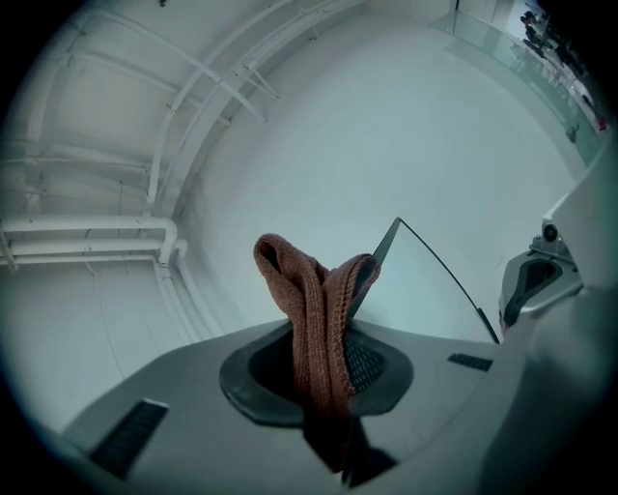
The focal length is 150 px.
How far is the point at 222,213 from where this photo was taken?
3.867ft

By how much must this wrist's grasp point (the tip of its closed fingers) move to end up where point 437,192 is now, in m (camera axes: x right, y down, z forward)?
(0.659, -0.328, 0.484)

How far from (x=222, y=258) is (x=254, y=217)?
1.705ft

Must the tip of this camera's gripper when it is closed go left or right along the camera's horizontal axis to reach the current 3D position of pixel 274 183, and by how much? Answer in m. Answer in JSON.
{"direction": "left", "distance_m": 0.256}

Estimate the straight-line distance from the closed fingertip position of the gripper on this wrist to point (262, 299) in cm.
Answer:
104.9

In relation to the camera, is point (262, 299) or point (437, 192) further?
point (262, 299)

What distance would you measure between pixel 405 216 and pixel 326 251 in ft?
1.533

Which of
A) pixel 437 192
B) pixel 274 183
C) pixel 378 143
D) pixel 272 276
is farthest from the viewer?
pixel 274 183

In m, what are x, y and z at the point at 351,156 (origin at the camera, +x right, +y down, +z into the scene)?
(0.239, -0.524, 0.762)

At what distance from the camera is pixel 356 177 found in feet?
2.484

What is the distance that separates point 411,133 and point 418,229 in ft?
1.854

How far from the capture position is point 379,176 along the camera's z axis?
71.1 cm

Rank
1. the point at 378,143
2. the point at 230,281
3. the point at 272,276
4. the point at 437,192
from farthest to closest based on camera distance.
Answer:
the point at 230,281, the point at 378,143, the point at 437,192, the point at 272,276

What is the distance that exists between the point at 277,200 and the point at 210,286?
1062mm

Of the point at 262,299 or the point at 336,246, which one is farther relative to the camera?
the point at 262,299

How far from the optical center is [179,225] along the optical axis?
4.815 ft

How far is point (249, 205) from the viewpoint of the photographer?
3.441 ft

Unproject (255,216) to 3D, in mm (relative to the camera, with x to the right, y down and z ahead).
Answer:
(-405, -217, 1029)

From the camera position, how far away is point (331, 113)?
785mm

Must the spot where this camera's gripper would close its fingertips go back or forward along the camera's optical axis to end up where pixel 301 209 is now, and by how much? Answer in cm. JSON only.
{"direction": "forward", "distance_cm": 77.8}

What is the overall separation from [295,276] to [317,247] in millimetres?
768

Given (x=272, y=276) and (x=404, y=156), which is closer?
(x=272, y=276)

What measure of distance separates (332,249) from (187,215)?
178.3 cm

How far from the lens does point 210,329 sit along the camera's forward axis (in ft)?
3.035

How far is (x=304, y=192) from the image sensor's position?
87.8cm

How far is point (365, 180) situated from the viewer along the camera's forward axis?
740mm

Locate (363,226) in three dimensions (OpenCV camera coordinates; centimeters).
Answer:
(28.7, -10.1, 75.5)
